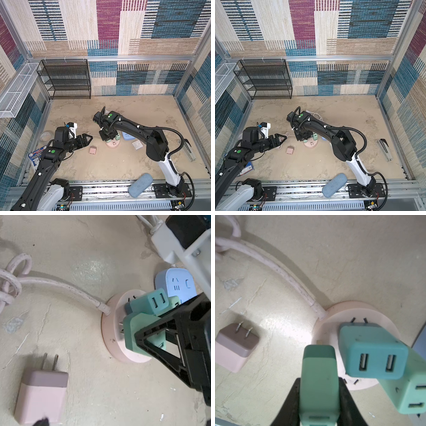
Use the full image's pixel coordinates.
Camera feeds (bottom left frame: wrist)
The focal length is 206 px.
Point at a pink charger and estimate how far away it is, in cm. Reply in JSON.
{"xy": [40, 396], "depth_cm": 20.1}
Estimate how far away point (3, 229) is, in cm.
23.1
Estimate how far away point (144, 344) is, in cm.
22.4
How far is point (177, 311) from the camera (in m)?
0.181
